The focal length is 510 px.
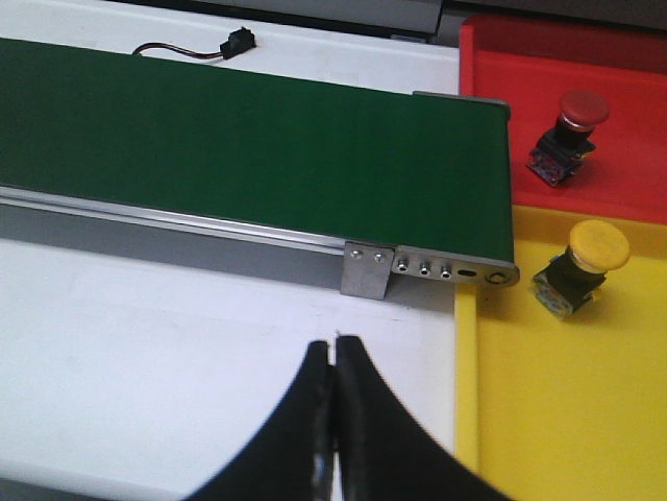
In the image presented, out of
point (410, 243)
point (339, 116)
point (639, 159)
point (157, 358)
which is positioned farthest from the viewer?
point (639, 159)

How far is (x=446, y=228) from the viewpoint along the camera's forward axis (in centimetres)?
34.1

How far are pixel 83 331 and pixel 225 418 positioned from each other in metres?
0.12

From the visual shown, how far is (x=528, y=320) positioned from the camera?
0.38 m

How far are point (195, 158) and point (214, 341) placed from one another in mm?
132

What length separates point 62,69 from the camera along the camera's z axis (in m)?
0.41

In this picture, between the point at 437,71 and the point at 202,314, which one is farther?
the point at 437,71

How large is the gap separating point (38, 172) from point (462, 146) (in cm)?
30.1

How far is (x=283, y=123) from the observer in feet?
1.28

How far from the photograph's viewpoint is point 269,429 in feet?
0.26

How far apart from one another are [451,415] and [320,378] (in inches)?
10.92

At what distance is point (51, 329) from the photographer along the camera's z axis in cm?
36.7

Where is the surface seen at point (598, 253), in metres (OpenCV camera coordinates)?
(0.169, 0.009, 0.325)

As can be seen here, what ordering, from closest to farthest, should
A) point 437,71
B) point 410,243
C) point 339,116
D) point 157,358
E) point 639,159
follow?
1. point 410,243
2. point 157,358
3. point 339,116
4. point 639,159
5. point 437,71

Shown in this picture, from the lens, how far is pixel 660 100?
1.715 ft

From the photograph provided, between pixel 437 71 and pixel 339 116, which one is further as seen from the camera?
pixel 437 71

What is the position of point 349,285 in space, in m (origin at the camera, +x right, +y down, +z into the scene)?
(0.014, 0.034, 0.376)

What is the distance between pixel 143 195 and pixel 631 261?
1.227 ft

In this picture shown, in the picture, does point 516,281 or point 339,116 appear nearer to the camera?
point 516,281

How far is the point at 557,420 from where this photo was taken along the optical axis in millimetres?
339

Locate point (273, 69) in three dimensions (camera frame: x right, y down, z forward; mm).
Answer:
(-59, -176, 538)

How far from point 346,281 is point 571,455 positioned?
7.15 inches

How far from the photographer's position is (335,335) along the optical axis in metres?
0.37
